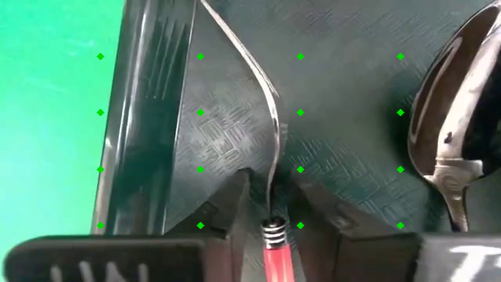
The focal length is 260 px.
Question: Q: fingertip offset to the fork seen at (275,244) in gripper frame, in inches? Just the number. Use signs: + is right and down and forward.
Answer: 0.0, 0.9, -0.5

